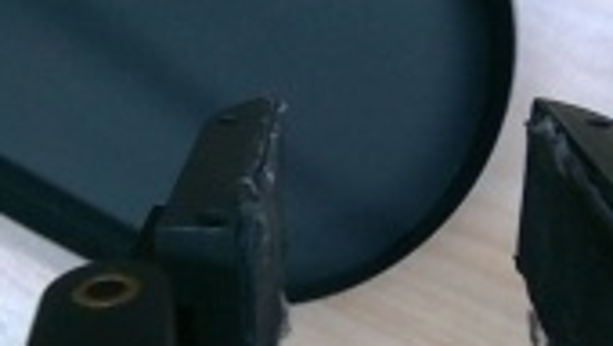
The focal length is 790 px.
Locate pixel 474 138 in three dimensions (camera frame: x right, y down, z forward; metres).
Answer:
(0.054, -0.011, 0.250)

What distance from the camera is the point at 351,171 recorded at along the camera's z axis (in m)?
0.249

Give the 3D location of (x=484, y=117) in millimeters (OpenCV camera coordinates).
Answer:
(57, -18, 249)

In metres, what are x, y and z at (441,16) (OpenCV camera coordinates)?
(0.044, -0.051, 0.250)

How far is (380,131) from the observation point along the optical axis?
0.819ft

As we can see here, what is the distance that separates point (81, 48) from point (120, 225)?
57mm

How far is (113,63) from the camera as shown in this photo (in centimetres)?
24.9

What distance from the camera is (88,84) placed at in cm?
24.9

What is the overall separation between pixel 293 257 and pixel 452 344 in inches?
2.27

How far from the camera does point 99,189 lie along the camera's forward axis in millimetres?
249

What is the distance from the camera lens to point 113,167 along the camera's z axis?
24.9cm

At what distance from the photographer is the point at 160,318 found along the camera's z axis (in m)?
0.068

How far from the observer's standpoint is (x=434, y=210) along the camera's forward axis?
0.249 meters

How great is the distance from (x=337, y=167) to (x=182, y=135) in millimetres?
50

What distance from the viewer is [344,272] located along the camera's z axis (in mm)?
249

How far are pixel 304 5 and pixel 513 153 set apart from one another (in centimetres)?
8.3

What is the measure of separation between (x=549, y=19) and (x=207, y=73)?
113 mm

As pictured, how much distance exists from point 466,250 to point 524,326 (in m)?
0.031
